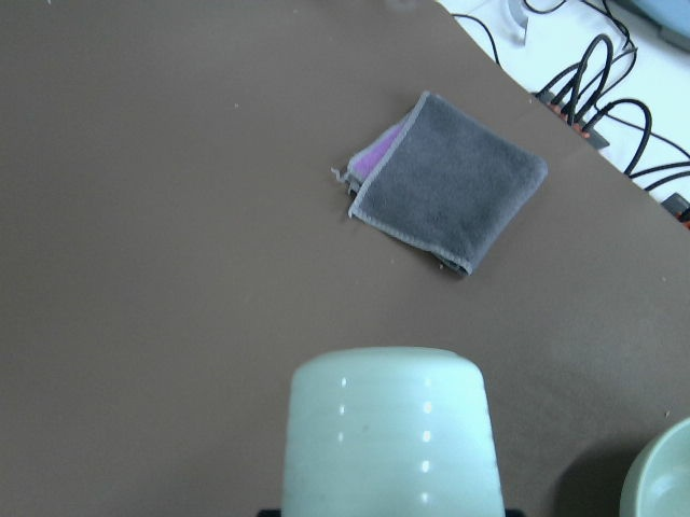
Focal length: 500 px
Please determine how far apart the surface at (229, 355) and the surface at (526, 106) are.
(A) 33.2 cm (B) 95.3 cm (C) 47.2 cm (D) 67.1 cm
A
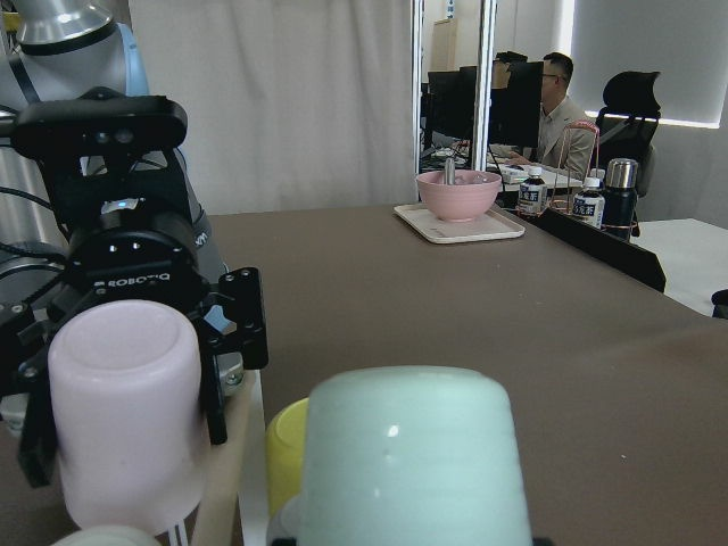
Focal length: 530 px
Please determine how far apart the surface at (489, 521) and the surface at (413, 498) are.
1.7 cm
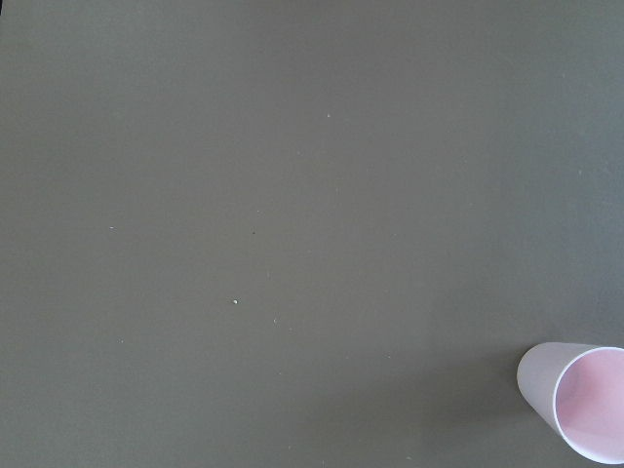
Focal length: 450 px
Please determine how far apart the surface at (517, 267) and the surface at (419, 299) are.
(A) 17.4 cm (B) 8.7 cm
B
